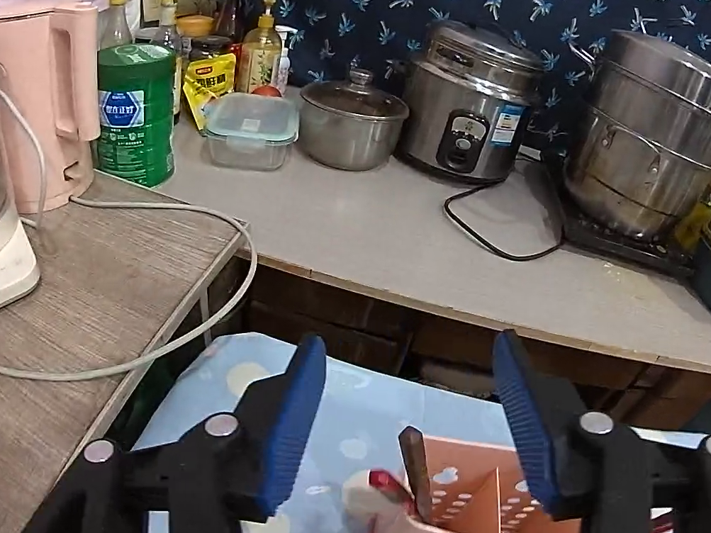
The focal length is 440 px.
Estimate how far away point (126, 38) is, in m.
0.622
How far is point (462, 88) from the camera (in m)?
0.681
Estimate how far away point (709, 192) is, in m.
0.745
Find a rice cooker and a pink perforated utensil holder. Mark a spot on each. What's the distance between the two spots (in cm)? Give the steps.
Rice cooker: pixel (471, 84), depth: about 67.6 cm
Pink perforated utensil holder: pixel (490, 506), depth: about 22.8 cm
Gap across the image: about 40.6 cm
Depth gap = 67.6 - 22.8 = 44.8 cm
Distance = sqrt(gap across the image^2 + depth gap^2) = sqrt(40.6^2 + 44.8^2) = 60.5 cm
